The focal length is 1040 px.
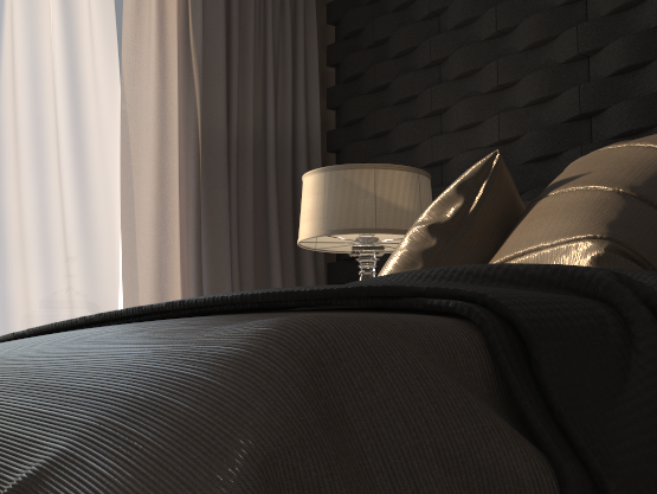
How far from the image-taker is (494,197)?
208cm

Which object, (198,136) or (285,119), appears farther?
(285,119)

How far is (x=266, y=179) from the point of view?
15.0 feet

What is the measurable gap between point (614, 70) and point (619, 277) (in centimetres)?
253

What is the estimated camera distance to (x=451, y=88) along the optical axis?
3.94 metres

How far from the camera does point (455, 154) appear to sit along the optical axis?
390cm

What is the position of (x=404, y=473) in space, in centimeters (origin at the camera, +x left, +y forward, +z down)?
(-5, 62, 14)

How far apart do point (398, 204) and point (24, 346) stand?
2.28m

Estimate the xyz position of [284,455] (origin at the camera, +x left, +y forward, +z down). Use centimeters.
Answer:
(2, 57, 11)

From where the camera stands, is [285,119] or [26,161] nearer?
[26,161]

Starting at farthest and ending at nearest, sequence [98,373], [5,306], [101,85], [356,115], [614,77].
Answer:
[356,115], [101,85], [5,306], [614,77], [98,373]

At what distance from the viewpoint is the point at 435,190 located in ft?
13.0

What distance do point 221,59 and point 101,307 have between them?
1190 mm

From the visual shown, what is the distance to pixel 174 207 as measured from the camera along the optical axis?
13.9 feet

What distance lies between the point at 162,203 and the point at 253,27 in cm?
95

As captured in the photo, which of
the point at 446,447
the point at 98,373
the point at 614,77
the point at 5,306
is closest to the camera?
the point at 446,447

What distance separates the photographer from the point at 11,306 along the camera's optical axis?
150 inches

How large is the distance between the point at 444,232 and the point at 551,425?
4.79 feet

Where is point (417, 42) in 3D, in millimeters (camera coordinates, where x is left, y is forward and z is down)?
(-356, 4155, -817)

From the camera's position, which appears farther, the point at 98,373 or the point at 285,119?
the point at 285,119

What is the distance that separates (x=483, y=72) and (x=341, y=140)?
1.00m

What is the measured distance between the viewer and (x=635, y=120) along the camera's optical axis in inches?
122

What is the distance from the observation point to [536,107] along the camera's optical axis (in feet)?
11.6
